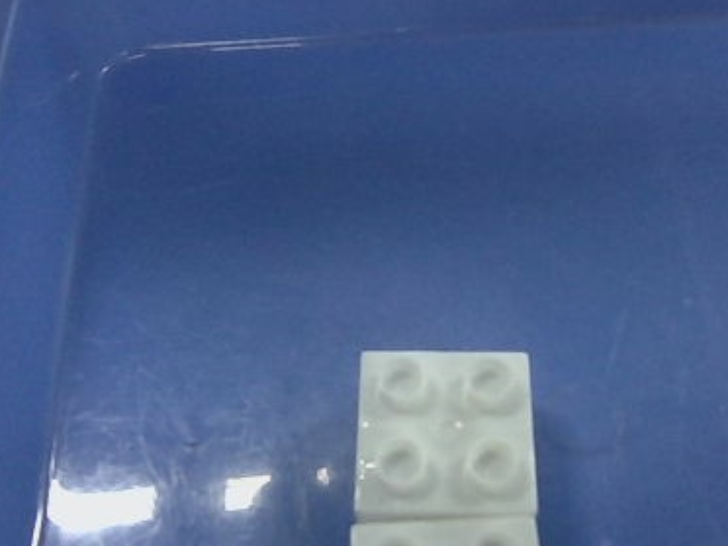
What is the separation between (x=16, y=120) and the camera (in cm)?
21.0

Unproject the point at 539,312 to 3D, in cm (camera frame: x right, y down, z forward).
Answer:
(3.9, 0.9, 19.9)

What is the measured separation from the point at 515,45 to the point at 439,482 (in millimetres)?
133

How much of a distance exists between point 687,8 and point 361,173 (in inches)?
4.04

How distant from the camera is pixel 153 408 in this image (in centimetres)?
19.1

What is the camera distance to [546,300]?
200 mm

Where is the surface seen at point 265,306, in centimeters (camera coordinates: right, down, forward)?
(-2.2, 0.7, 20.3)

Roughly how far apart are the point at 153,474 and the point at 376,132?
10.0 centimetres

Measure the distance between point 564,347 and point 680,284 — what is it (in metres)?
0.031

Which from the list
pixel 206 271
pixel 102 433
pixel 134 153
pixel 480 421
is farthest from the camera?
pixel 134 153

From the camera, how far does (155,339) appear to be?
0.655 ft

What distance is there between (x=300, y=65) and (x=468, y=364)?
10.9 centimetres

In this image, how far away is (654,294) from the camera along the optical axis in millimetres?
200

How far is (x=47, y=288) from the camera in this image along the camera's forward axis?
20.4cm

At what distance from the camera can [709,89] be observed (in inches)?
9.18

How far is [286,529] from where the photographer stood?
6.88 inches

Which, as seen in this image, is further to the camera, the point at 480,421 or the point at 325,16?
the point at 325,16

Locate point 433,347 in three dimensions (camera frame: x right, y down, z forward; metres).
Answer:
(0.015, 0.016, 0.196)

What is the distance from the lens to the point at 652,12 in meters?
0.247

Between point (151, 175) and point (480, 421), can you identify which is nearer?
point (480, 421)

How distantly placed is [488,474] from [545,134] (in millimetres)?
101

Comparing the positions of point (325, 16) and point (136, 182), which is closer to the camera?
point (136, 182)

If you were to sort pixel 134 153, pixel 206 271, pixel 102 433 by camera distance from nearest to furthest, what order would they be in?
pixel 102 433, pixel 206 271, pixel 134 153
